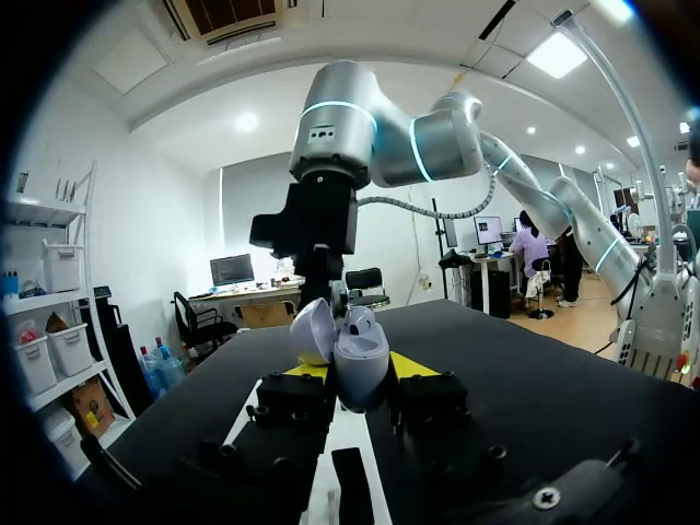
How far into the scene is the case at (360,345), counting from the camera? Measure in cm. 10
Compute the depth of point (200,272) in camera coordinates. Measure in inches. 98
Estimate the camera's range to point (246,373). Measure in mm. 356
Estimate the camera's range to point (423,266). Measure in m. 2.95
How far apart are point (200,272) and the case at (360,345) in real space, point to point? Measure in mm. 3173
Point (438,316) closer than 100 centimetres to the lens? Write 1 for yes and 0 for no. 1
